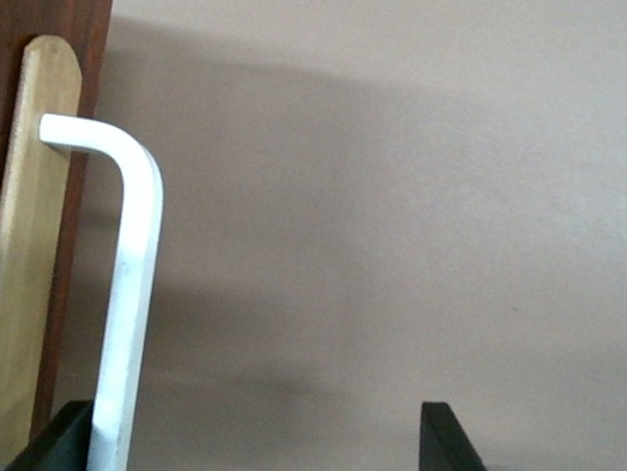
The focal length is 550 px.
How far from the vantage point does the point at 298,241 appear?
286 millimetres

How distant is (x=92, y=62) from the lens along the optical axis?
0.173m

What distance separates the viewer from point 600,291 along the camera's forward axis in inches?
11.05

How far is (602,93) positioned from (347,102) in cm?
13.2

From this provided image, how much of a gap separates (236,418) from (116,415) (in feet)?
0.516

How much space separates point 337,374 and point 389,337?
33 millimetres

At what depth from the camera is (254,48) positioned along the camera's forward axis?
0.290 metres

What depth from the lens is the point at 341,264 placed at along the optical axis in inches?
11.22

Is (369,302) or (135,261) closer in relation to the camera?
(135,261)

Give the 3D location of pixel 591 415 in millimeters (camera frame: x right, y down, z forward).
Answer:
(139, 90, 279)

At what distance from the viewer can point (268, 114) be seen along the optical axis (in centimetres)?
28.8

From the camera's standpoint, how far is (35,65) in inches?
5.42

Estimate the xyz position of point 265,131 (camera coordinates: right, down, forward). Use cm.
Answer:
(-2.6, -5.5, 28.8)

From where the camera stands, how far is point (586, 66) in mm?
285

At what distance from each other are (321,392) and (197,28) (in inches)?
8.03

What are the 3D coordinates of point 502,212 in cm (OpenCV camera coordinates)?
(9.7, -1.2, 28.4)

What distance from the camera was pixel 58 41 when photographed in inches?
5.76

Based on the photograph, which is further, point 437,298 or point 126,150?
point 437,298

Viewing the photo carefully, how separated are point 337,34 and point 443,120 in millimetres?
72

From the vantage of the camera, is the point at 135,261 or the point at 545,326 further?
the point at 545,326

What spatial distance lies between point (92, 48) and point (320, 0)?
0.506 ft
